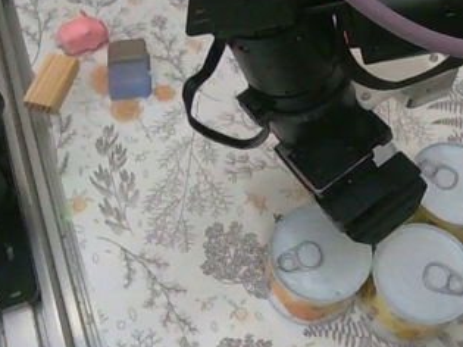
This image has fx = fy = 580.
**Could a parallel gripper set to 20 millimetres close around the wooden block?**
no

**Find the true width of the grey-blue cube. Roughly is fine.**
~40 millimetres

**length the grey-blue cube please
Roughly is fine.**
~58 millimetres

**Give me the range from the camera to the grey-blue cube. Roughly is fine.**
~542 millimetres

